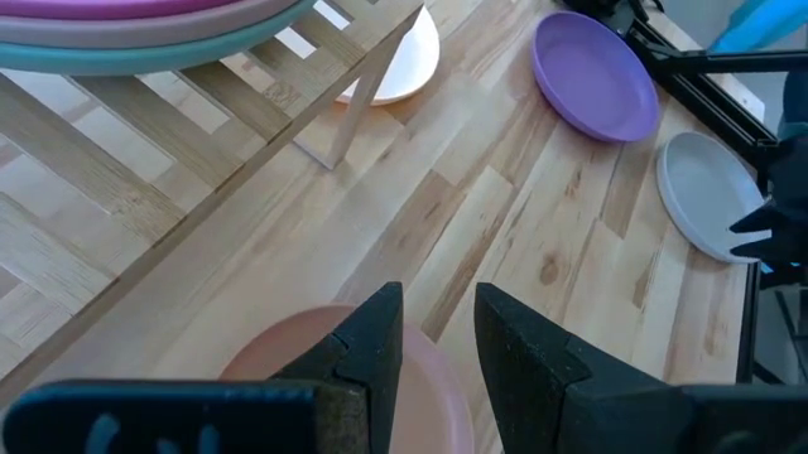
The straight-line distance between the gripper tips and the teal plate at (x=71, y=62) is 12 centimetres.
